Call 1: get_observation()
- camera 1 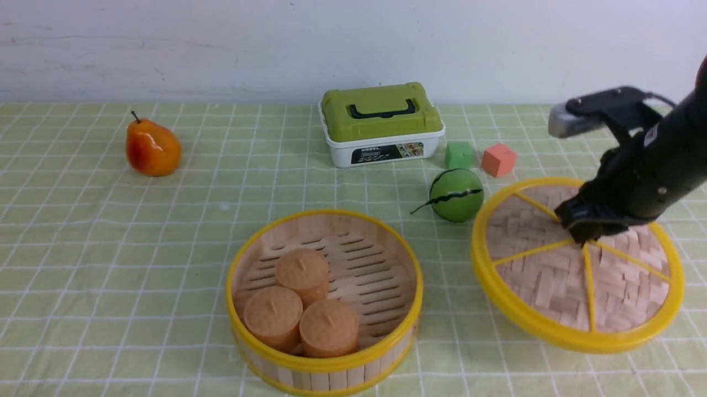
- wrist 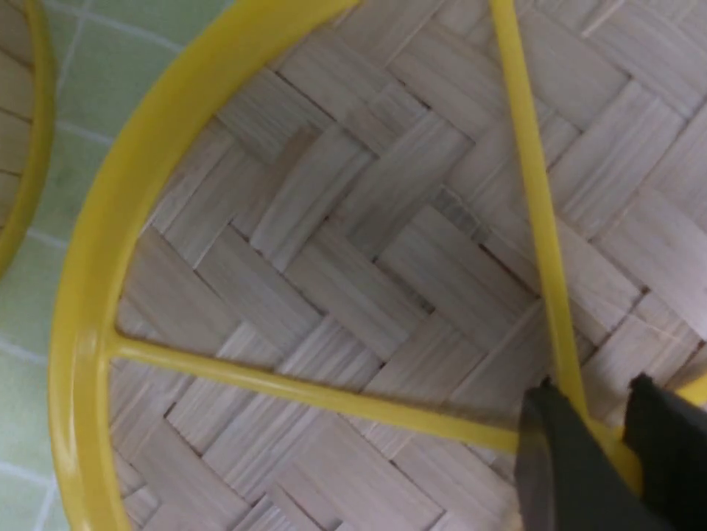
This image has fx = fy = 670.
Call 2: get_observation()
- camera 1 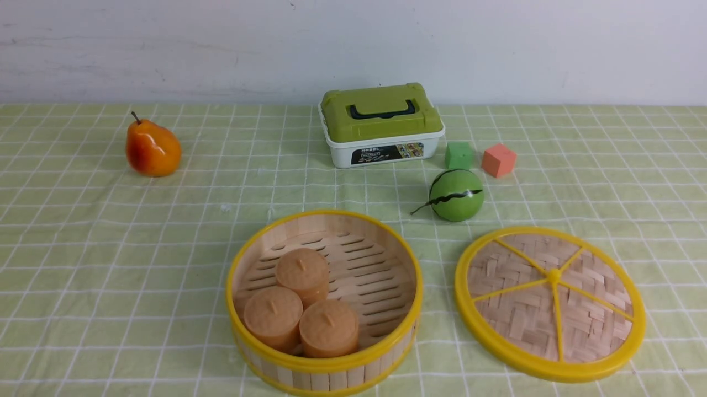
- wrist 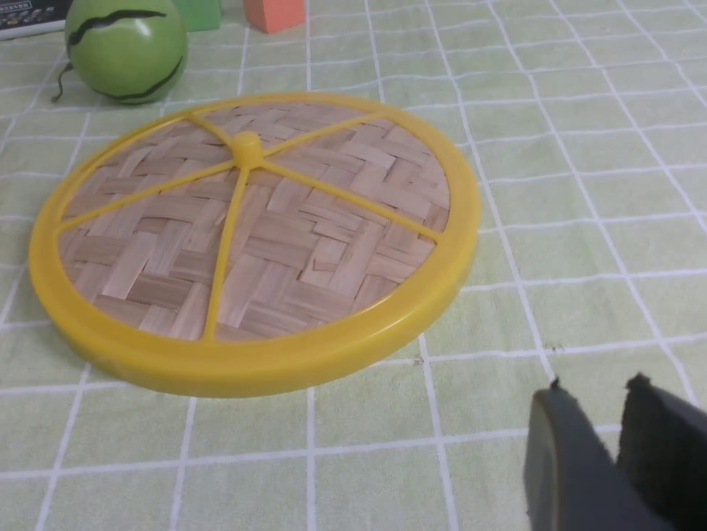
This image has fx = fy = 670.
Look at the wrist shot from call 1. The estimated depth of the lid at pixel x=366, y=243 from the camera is 0.22 m.
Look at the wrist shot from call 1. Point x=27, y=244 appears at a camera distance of 0.25 m.
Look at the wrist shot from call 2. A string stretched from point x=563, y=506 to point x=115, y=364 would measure 0.23 m.
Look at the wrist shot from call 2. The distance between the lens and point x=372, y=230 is 0.31 m.
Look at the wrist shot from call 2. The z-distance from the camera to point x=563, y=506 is 0.09 m.
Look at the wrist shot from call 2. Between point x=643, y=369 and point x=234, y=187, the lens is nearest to point x=643, y=369.
